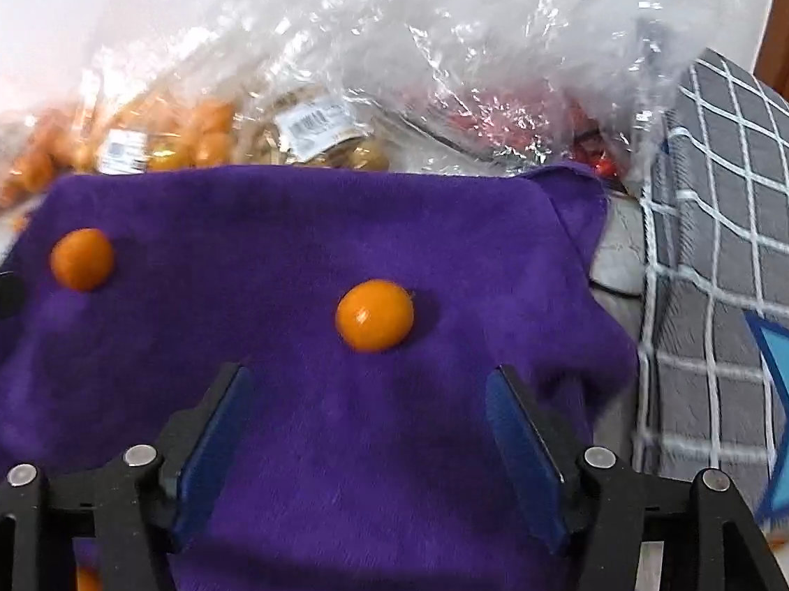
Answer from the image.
Planning a pinch grasp on the smooth orange citrus at 377,312: how wide is it?
~34mm

